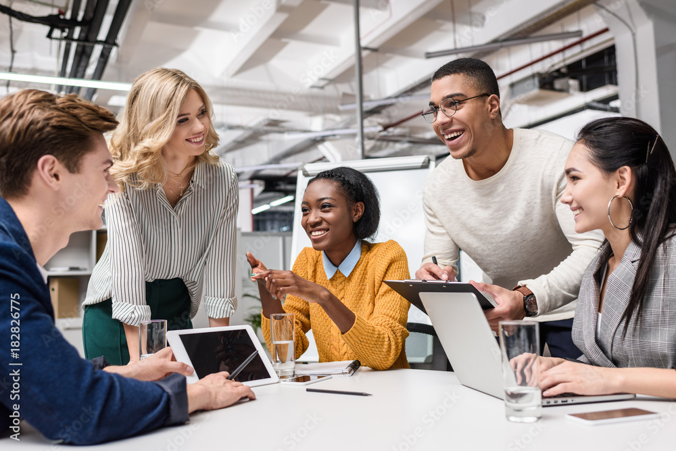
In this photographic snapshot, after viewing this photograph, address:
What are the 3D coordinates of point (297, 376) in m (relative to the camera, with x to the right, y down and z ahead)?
(-0.11, 0.42, 1.56)

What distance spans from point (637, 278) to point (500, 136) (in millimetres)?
918

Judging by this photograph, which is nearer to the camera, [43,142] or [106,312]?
[43,142]

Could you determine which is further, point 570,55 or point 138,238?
point 570,55

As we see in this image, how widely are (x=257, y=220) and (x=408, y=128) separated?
5193mm

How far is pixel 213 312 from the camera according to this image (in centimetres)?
190

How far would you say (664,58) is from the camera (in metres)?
4.80

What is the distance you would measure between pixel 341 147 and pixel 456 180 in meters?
7.69

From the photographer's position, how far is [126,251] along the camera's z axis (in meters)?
1.71

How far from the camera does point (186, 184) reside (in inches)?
76.4

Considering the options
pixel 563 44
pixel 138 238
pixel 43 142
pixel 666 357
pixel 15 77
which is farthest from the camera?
pixel 563 44

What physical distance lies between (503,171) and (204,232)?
1118mm

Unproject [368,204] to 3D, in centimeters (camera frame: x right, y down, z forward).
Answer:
(12, -8, 224)

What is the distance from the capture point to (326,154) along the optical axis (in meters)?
10.1

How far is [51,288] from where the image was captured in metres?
4.98

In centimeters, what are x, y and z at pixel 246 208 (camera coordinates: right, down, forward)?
(-221, -41, 1355)

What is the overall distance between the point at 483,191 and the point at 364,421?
1.29m

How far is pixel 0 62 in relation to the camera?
806 cm

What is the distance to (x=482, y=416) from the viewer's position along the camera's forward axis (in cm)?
108

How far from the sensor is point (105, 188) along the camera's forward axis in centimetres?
117

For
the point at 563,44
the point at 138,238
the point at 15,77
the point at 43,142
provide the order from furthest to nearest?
1. the point at 563,44
2. the point at 15,77
3. the point at 138,238
4. the point at 43,142

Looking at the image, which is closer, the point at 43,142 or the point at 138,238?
the point at 43,142

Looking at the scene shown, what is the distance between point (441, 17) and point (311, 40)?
1872 millimetres
